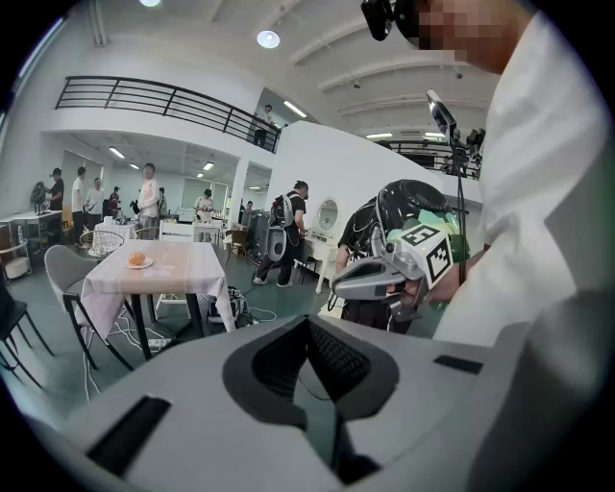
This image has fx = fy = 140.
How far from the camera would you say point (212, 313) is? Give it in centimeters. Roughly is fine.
126 cm
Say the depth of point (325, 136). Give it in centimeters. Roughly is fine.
270 cm
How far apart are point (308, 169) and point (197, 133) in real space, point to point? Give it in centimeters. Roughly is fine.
272 cm
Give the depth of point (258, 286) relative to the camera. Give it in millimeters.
2130 mm
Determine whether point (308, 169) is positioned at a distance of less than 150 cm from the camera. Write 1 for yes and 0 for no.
0
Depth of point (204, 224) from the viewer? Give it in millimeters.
3168 mm
